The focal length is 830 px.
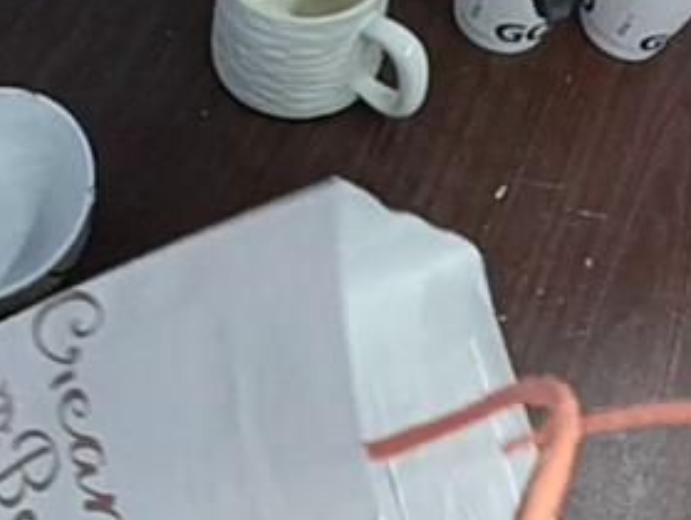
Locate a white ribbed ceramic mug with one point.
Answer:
[313,11]

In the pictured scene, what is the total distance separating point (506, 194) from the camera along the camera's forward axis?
0.47 m

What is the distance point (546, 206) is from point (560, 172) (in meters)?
0.03

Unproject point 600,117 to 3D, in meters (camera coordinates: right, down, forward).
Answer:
(0.160, -0.091, 0.503)

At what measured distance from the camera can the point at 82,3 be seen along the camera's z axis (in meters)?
0.50

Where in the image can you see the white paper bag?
(177, 508)

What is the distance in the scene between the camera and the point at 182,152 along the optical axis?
46.3 centimetres

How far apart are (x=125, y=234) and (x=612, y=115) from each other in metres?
0.30

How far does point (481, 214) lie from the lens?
1.534ft

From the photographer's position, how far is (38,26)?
0.49 meters

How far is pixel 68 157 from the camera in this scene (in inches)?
15.76

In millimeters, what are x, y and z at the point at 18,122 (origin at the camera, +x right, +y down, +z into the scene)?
(-169, -72, 406)

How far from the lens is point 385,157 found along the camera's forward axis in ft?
1.56

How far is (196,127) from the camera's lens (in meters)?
0.47
